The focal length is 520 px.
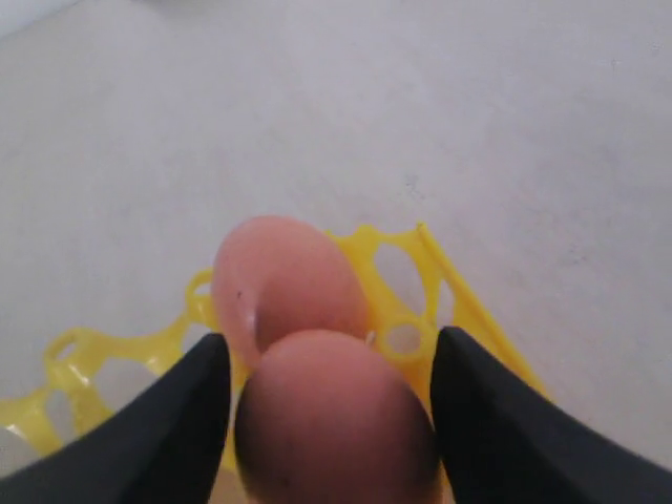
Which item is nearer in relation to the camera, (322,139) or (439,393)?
(439,393)

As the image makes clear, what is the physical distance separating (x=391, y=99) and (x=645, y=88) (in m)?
0.12

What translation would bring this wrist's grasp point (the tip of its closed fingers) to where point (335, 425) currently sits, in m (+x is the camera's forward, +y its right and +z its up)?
(-0.027, 0.001, -0.003)

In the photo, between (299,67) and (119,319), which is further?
(299,67)

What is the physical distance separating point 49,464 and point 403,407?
60mm

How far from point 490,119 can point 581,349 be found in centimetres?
12.5

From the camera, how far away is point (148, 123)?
0.35 meters

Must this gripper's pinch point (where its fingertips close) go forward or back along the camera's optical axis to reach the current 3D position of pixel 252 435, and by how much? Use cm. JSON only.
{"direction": "back", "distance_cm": 2.2}

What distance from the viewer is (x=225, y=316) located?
5.51 inches

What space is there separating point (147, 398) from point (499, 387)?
2.36 inches

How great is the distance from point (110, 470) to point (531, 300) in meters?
0.15

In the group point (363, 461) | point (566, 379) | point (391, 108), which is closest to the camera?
point (363, 461)

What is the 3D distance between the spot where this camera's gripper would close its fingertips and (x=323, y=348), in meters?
0.02

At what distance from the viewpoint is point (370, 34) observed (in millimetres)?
341

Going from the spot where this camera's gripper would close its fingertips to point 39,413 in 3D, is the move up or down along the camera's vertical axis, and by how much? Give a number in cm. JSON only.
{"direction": "down", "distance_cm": 4.1}

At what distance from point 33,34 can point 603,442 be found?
651mm

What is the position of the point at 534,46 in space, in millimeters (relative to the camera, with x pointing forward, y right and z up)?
(278, 107, 98)

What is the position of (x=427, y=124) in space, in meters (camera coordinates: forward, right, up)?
(0.262, 0.047, 0.054)

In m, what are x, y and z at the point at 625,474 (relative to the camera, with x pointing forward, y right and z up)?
(0.067, 0.037, -0.031)

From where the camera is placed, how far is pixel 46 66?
48.1cm

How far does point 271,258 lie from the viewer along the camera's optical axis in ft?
0.44

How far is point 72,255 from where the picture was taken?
27.8cm

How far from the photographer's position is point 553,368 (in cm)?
16.3

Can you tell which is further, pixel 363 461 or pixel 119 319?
pixel 119 319

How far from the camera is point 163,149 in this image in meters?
0.32

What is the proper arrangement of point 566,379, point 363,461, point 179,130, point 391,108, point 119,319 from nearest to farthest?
point 363,461 < point 566,379 < point 119,319 < point 391,108 < point 179,130

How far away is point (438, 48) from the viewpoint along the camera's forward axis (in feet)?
1.00
